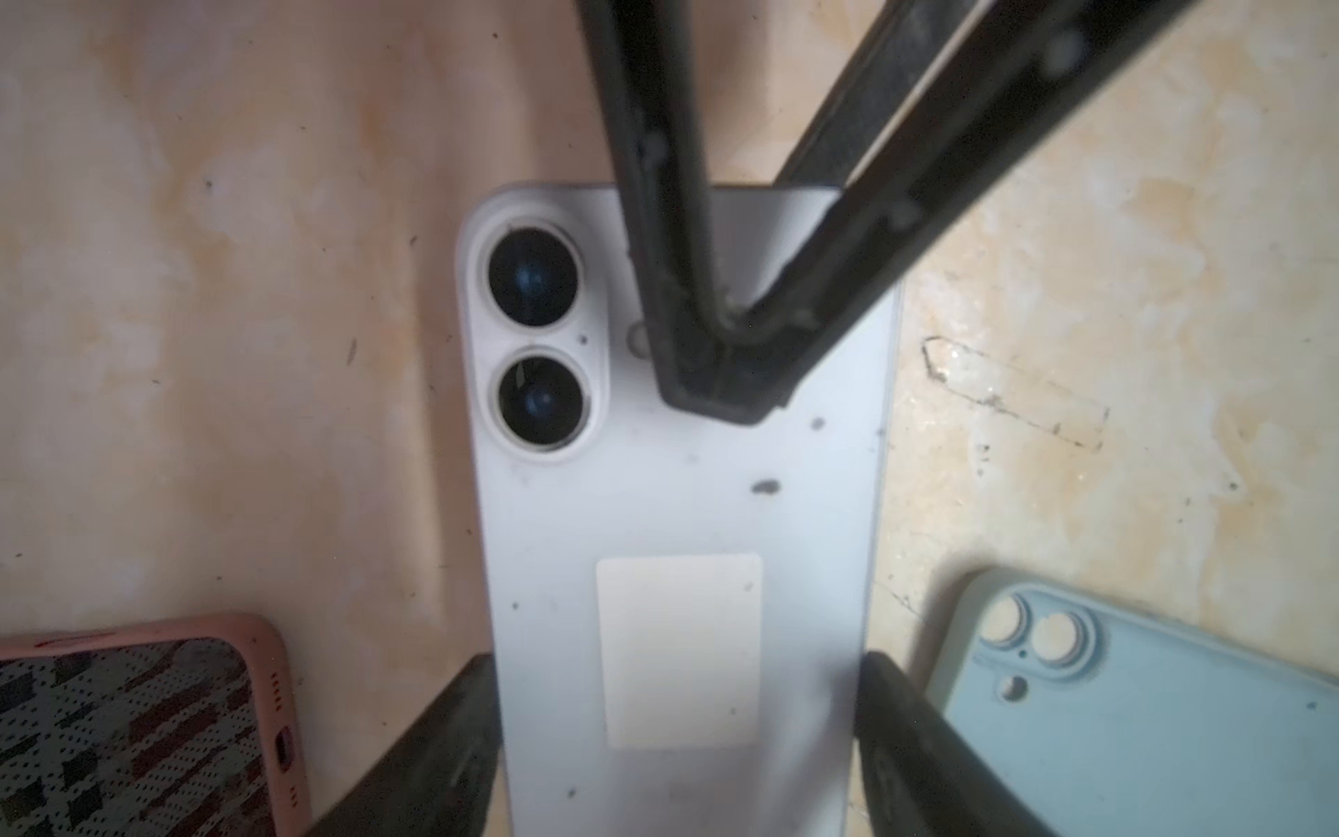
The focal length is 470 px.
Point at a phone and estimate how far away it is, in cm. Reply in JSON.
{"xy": [681, 536], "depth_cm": 8.2}
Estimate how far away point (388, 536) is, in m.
0.136
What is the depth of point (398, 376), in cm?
13.3
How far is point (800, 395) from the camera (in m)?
0.077
